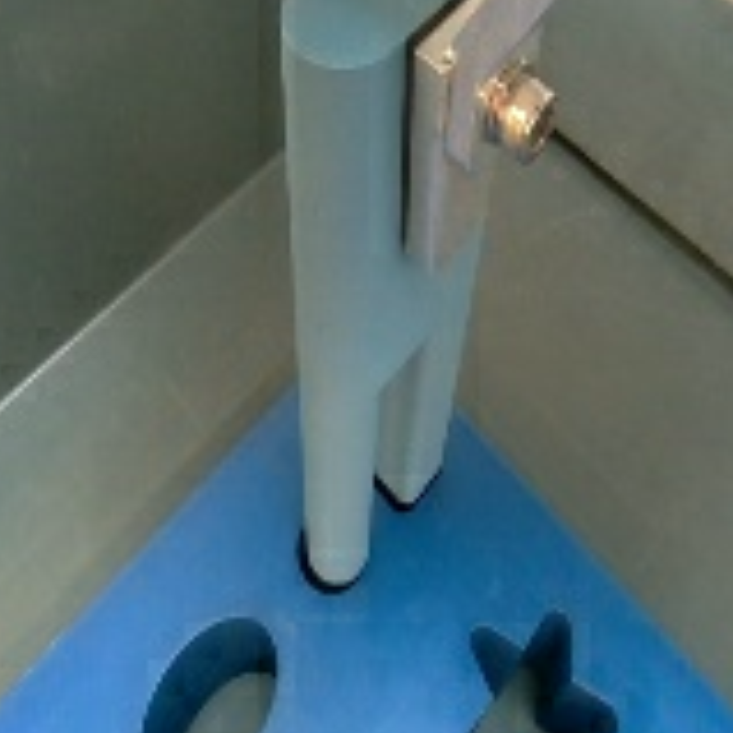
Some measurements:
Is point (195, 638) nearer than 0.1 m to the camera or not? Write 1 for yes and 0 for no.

0

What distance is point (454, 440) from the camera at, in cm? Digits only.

25.2

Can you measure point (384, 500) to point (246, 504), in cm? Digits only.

4.6

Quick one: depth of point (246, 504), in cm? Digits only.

24.1

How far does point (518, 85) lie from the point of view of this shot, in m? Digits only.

0.113

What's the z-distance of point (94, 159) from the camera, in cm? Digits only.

30.1

